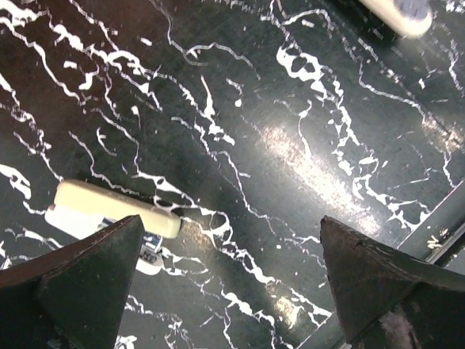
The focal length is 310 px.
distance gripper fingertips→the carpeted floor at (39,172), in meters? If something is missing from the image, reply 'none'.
none

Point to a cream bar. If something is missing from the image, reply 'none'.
(113,210)

